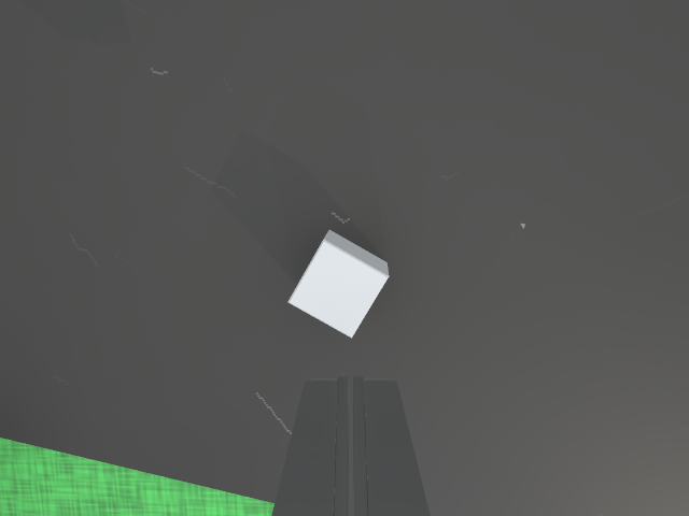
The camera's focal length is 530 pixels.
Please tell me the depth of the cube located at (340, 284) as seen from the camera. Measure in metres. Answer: 0.144 m
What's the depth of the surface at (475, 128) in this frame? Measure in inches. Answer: 6.1 in
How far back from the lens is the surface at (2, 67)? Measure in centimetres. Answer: 15.8 cm
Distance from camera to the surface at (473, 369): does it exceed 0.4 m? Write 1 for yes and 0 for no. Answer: 0
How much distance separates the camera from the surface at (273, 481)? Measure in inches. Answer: 7.0 in
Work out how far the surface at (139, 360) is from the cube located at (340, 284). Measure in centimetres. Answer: 7.6 cm
